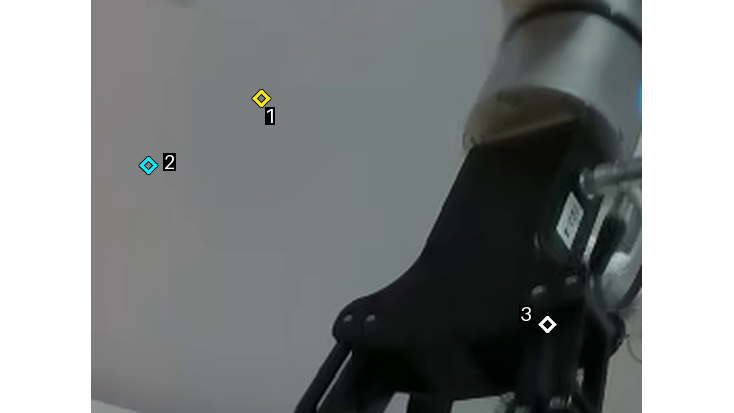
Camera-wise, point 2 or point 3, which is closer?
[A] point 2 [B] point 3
B
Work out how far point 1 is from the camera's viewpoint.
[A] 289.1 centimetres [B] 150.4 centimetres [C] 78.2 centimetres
C
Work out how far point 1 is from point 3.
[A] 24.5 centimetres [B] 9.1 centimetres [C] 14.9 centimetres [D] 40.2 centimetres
D
